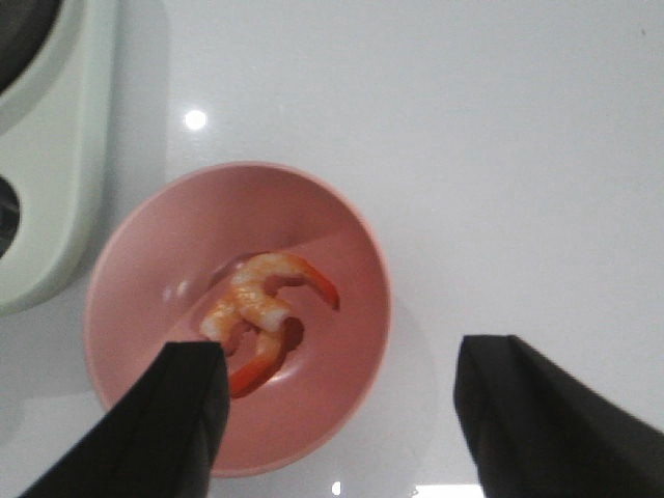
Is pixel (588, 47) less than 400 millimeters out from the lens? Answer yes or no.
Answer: Yes.
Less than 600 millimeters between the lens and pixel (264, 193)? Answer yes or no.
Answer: Yes.
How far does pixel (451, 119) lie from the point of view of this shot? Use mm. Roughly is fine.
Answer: About 304 millimeters.
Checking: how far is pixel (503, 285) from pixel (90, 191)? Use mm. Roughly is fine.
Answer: About 217 millimeters.
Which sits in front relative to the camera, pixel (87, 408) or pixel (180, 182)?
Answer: Pixel (180, 182).
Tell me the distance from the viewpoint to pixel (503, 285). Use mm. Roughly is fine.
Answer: About 278 millimeters.
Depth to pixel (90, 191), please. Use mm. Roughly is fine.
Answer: About 248 millimeters.
